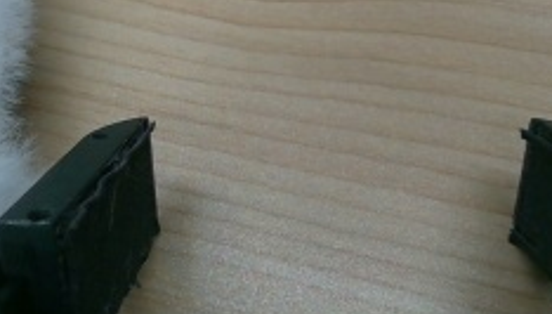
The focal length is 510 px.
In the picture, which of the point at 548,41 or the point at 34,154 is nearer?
the point at 34,154

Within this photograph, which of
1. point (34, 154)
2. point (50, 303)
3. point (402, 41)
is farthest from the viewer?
point (402, 41)

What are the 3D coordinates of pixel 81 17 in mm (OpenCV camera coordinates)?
(-50, -36, 131)

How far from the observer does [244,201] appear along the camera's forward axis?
111 mm

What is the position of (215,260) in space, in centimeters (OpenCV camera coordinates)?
(-1.2, 2.1, 10.6)

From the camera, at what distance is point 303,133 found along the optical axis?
117mm

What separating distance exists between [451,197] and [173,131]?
0.211 ft

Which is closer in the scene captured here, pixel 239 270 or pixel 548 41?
pixel 239 270

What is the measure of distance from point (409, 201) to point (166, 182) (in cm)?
5.3

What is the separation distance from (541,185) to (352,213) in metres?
0.038

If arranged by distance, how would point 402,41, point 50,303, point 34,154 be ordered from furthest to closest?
point 402,41 → point 34,154 → point 50,303

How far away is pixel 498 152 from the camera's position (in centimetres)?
11.4

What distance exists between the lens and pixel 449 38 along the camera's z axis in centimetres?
12.5

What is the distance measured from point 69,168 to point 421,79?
0.082 metres

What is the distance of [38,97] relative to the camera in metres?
0.123

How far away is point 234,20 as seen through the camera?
0.426 feet

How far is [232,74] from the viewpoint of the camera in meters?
0.123

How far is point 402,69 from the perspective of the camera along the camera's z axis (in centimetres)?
12.2

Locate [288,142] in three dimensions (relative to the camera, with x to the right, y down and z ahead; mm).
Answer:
(3, -3, 116)

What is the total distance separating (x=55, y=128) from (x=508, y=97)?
0.106m

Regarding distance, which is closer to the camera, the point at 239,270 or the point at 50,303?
the point at 50,303

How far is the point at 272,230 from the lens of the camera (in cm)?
10.8

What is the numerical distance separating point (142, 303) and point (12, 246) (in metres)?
0.047
